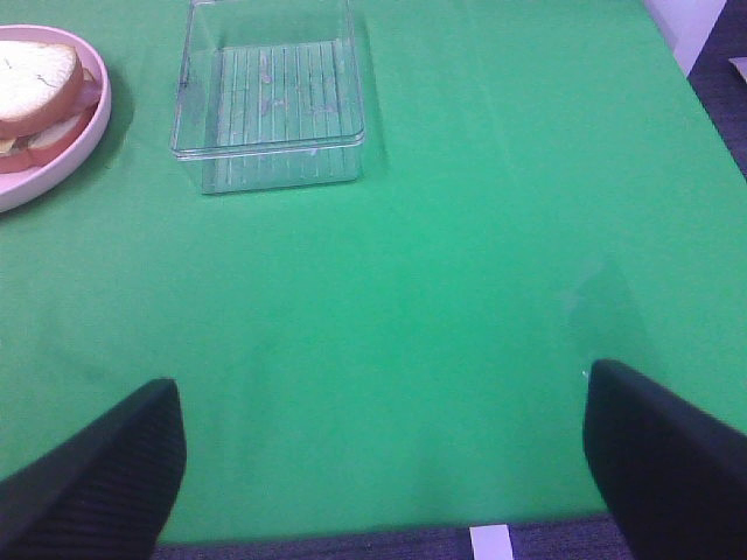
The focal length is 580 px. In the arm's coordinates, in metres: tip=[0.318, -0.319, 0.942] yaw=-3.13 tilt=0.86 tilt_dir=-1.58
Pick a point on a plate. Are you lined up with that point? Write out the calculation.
Plate: pixel (25, 186)
Going straight down, the gripper lands at: (354, 513)
Gap right in the picture ≈ -0.227 m
Gap up in the picture ≈ 0.208 m
Picture right, in the arm's axes = (cos(yaw), sin(yaw)) = (cos(-3.13), sin(-3.13)) = (-1.000, -0.012)
Picture up, in the arm's axes = (-sin(yaw), cos(yaw)) = (0.012, -1.000)
Move = gap right · picture right + gap up · picture up = -0.227 · (-1.000, -0.012) + 0.208 · (0.012, -1.000) = (0.229, -0.205) m
Target = tip + move = (0.318, -0.319) + (0.229, -0.205) = (0.547, -0.524) m
Distance to move = √(0.229² + (-0.205)²) = 0.307 m
Lined up (within 0.02 m)? 0.307 ≥ 0.02, so no
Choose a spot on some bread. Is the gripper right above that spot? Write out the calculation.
Bread: pixel (40, 72)
Going straight down, the gripper lands at: (354, 513)
Gap right in the picture ≈ -0.241 m
Gap up in the picture ≈ 0.310 m
Picture right, in the arm's axes = (cos(yaw), sin(yaw)) = (cos(-3.13), sin(-3.13)) = (-1.000, -0.012)
Picture up, in the arm's axes = (-sin(yaw), cos(yaw)) = (0.012, -1.000)
Move = gap right · picture right + gap up · picture up = -0.241 · (-1.000, -0.012) + 0.310 · (0.012, -1.000) = (0.245, -0.307) m
Target = tip + move = (0.318, -0.319) + (0.245, -0.307) = (0.563, -0.626) m
Distance to move = √(0.245² + (-0.307)²) = 0.393 m
Lined up (within 0.02 m)? 0.393 ≥ 0.02, so no
